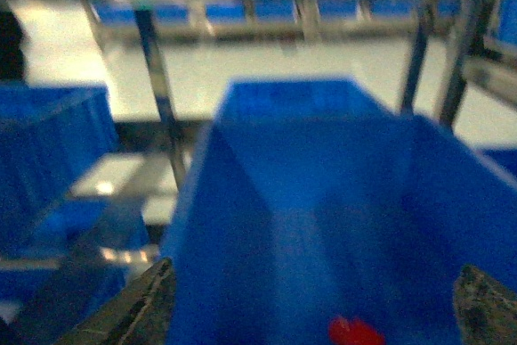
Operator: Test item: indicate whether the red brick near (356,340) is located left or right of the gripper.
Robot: Going by the photo, right.
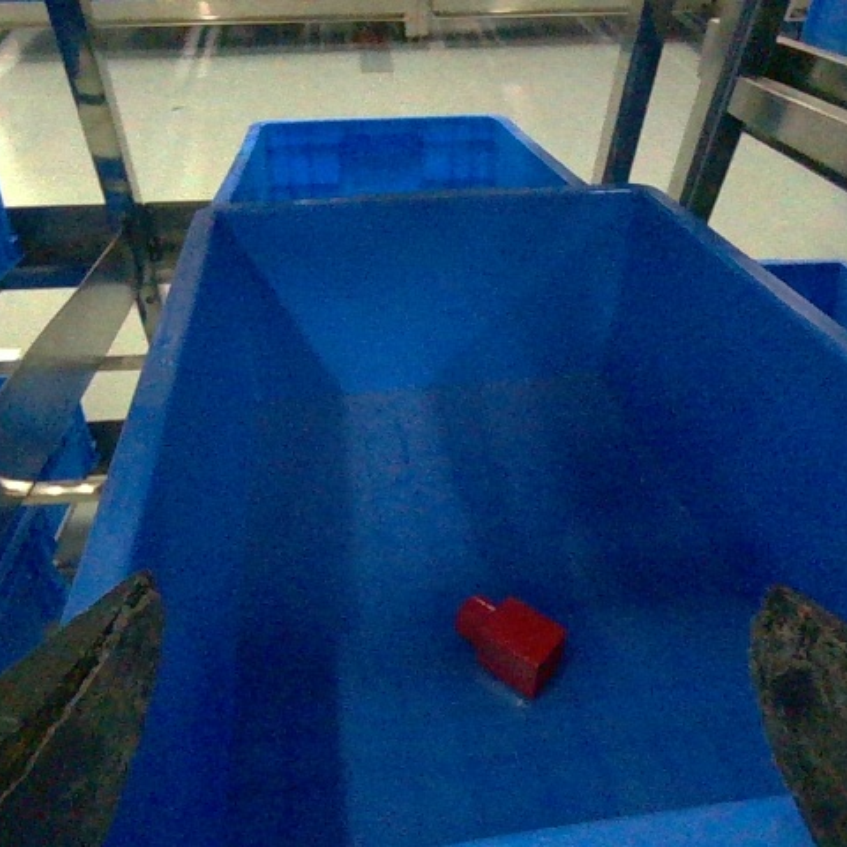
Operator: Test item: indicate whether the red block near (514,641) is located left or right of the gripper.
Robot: Going by the photo, right.
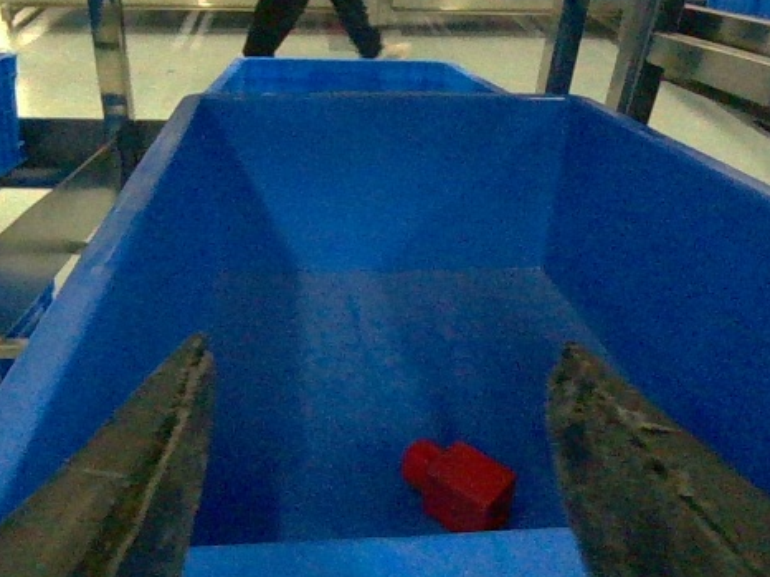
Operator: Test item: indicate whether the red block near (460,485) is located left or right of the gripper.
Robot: Going by the photo, right.
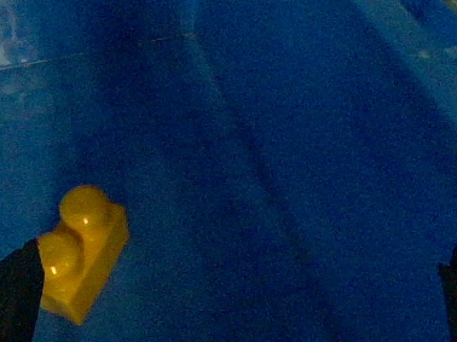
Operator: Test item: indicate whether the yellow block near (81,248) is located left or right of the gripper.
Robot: Going by the photo, left.
